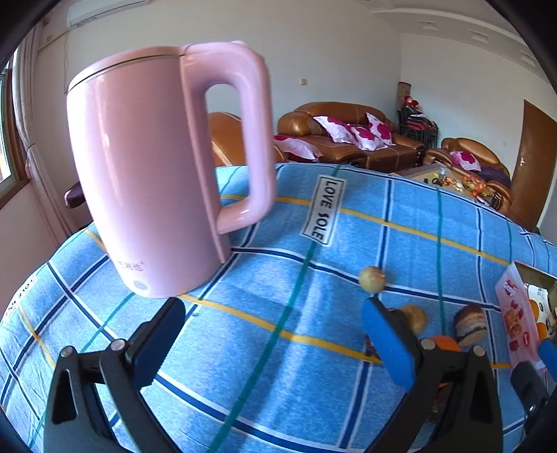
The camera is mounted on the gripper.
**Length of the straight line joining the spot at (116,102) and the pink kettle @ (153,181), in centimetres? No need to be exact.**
Just about 7 cm.

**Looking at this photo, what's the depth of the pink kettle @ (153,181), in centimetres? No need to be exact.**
It's roughly 13 cm from the lens.

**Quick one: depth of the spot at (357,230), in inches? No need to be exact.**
Close to 9 in.

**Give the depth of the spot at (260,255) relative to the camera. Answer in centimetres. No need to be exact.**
Approximately 22 cm.

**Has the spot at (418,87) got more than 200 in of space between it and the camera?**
no

